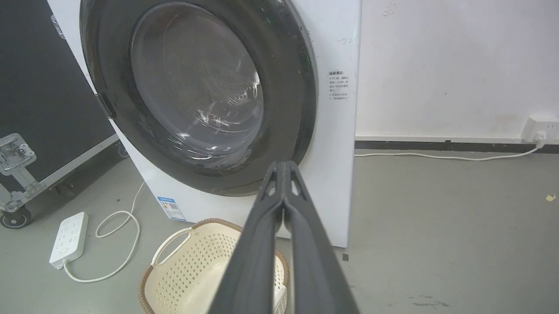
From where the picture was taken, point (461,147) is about 85.4 centimeters away.
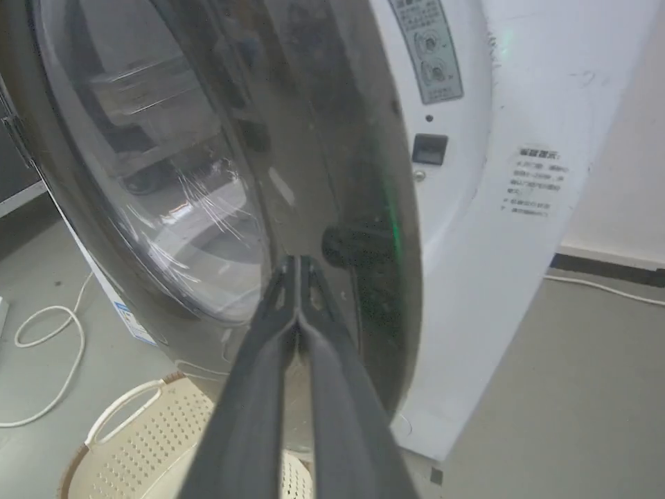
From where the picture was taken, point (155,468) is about 48.6 centimeters away.
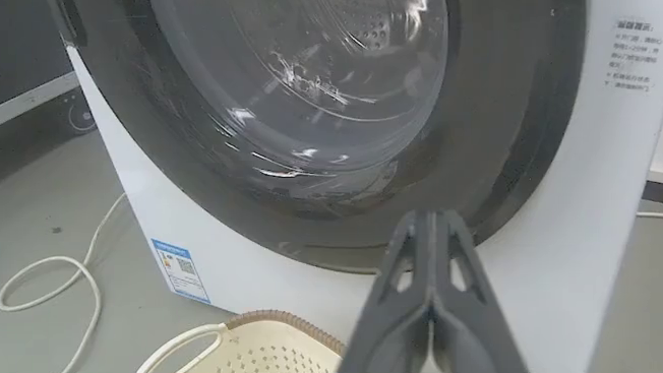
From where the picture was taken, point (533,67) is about 29.9 centimeters away.
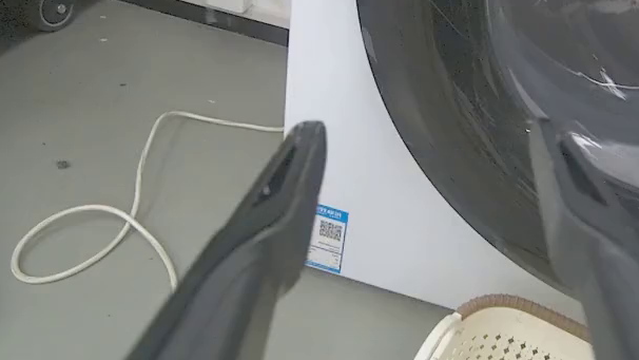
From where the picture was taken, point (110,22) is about 120.2 centimeters away.
